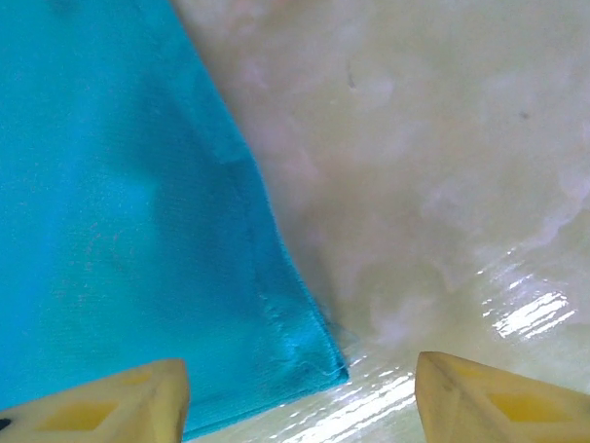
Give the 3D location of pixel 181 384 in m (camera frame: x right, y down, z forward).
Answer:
(-0.027, 0.039, 0.090)

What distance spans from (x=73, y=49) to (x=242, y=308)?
96 mm

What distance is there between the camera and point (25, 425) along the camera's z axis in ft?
0.206

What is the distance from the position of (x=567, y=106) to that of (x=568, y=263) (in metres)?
0.040

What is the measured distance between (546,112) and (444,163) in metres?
0.027

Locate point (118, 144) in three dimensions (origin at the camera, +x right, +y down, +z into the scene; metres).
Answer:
(-0.055, -0.024, 0.117)

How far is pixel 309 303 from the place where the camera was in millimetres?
113

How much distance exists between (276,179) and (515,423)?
0.079 meters

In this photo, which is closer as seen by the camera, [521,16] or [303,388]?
[521,16]

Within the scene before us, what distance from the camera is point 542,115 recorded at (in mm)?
96

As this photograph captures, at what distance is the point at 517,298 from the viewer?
10.2 cm

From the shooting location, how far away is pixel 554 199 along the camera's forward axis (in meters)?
0.097

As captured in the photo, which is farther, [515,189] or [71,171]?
[71,171]

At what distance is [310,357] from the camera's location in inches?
4.47

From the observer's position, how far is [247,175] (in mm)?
112

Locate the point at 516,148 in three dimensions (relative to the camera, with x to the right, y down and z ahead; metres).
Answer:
(0.057, -0.019, 0.098)

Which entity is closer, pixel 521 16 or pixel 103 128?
pixel 521 16

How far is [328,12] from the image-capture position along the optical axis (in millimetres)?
102

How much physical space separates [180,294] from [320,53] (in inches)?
3.25

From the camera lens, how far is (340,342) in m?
0.113

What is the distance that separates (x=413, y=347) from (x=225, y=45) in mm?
103
